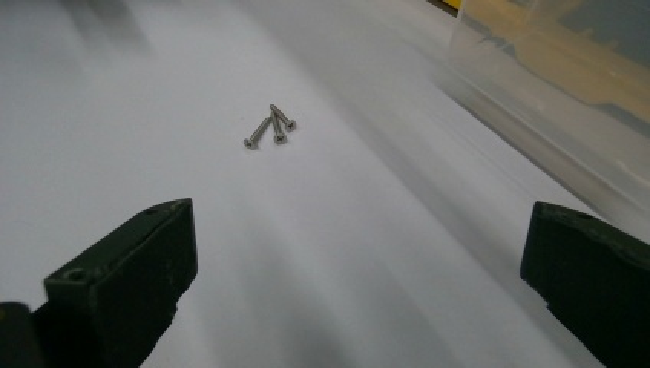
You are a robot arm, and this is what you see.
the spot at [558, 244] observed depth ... 7.7 centimetres
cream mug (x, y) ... can't see any cream mug
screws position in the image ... [279, 137]
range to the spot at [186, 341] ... 12.7 centimetres
